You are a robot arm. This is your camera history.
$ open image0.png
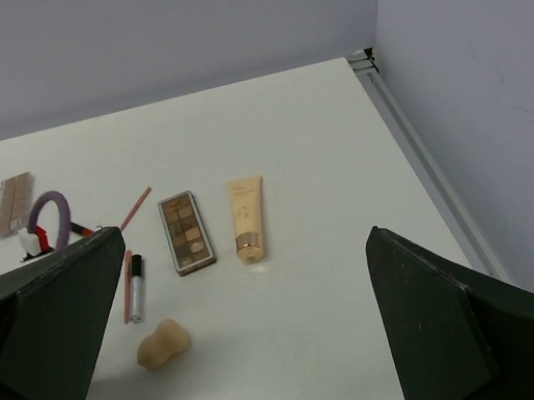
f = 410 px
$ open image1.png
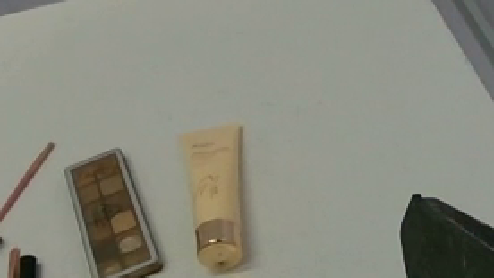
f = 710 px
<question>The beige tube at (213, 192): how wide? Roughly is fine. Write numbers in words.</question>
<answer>Four centimetres.</answer>
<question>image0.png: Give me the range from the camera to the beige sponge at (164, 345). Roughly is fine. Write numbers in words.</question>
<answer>Forty-three centimetres.</answer>
